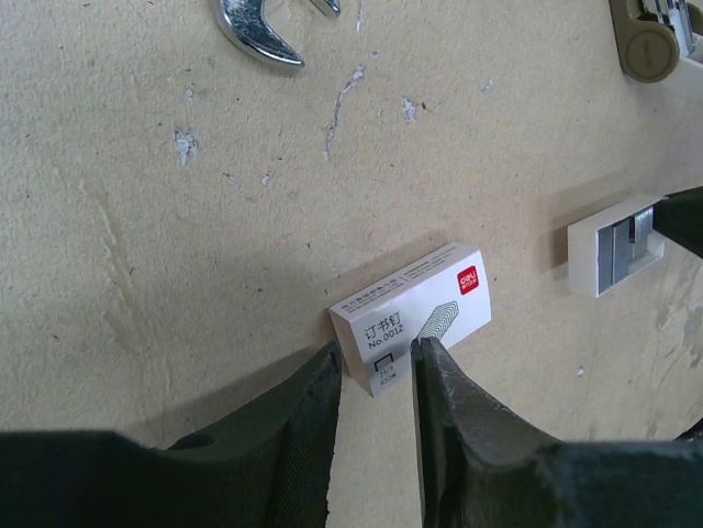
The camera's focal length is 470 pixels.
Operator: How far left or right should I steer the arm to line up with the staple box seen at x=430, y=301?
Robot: The side-to-side move that centers the gripper on the staple box is 1.5 centimeters to the right.
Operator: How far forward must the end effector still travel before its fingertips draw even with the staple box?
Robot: The along-axis distance from the fingertips to the staple box works out to 1.5 centimeters.
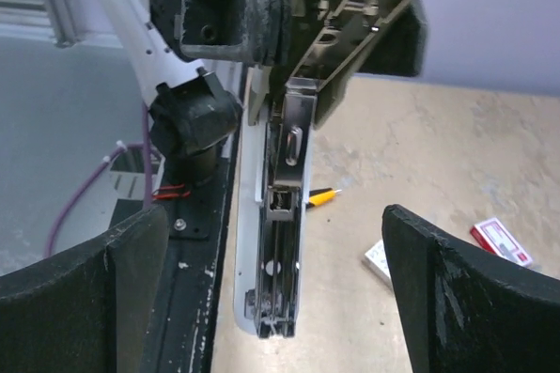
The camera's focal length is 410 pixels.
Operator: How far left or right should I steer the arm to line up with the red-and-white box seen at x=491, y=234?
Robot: The side-to-side move that centers the gripper on the red-and-white box is 26.5 centimeters to the right.
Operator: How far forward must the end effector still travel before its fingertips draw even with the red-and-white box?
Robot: The along-axis distance from the fingertips to the red-and-white box works out to 17.0 centimeters.
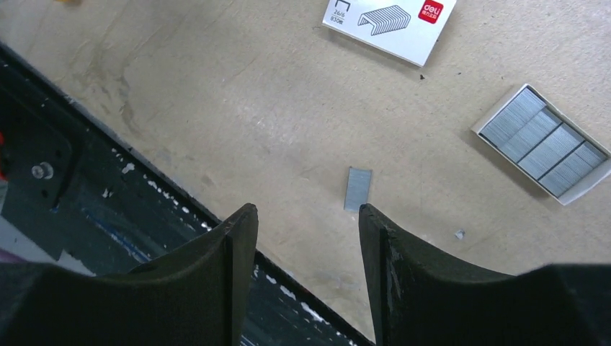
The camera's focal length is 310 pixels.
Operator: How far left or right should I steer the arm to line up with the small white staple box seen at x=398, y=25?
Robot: The side-to-side move that centers the gripper on the small white staple box seen at x=398, y=25 is 4.2 centimeters to the right.
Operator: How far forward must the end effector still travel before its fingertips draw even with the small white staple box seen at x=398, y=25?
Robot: The along-axis distance from the fingertips to the small white staple box seen at x=398, y=25 works out to 6.3 centimeters.
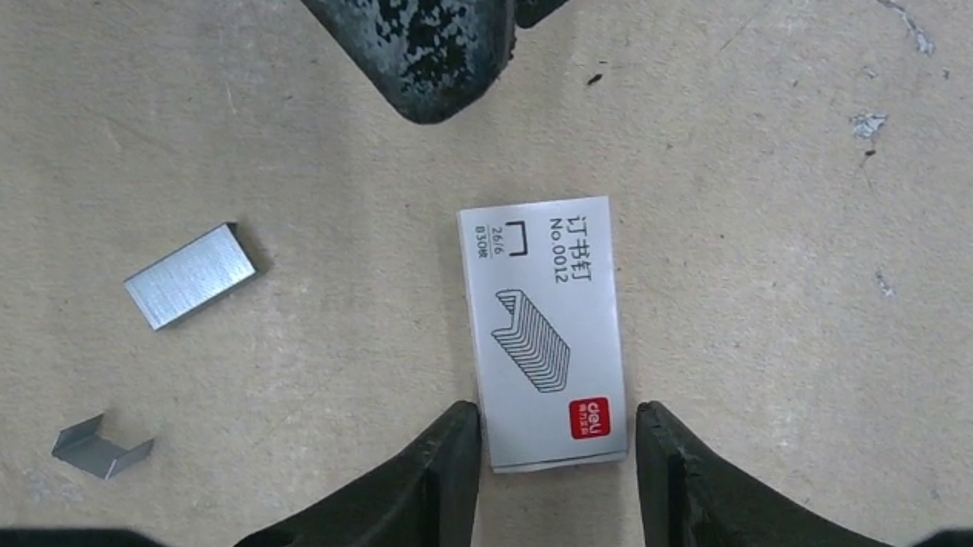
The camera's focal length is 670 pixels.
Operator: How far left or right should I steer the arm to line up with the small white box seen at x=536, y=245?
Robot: The side-to-side move that centers the gripper on the small white box seen at x=536, y=245 is 0.4 centimeters to the left.
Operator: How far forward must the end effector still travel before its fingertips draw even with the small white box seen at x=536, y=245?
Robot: The along-axis distance from the fingertips to the small white box seen at x=536, y=245 works out to 1.9 centimeters.
